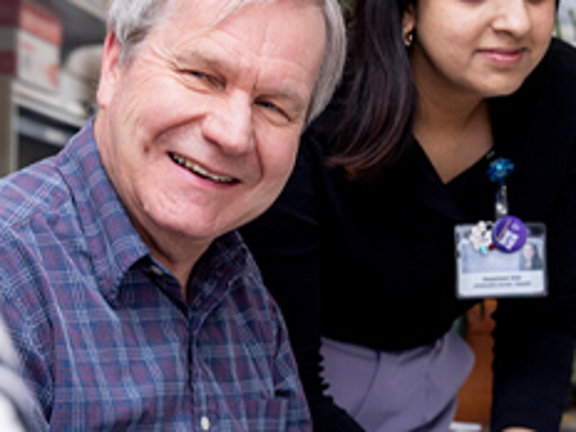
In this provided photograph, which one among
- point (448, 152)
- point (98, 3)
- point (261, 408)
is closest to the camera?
point (261, 408)

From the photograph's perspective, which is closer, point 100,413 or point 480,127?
point 100,413

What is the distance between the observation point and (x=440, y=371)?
191 centimetres

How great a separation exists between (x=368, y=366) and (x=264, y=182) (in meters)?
0.65

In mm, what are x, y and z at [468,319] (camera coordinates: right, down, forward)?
(344, 197, 2360)

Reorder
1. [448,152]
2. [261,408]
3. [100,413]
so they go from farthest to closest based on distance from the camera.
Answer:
[448,152] → [261,408] → [100,413]

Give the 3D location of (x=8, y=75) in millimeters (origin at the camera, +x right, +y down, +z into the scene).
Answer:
(-618, -309, 2891)

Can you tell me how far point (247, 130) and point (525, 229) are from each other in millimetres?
681

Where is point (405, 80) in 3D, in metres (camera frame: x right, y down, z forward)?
(0.16, -0.18, 1.69)

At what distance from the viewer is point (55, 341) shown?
3.57 feet

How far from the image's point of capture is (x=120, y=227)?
3.86ft

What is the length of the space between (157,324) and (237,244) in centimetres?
17

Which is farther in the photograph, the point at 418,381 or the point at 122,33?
the point at 418,381

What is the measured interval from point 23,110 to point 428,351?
141 centimetres

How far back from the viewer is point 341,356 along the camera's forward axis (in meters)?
1.86

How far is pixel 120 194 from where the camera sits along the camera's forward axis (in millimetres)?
1233

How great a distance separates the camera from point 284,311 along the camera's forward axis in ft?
5.41

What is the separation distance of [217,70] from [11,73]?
1766 mm

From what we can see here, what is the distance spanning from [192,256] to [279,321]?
0.16m

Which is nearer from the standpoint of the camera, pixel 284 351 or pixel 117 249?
pixel 117 249

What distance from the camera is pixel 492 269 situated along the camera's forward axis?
69.4 inches

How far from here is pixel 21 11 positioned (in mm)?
2921

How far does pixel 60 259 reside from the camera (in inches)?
44.4
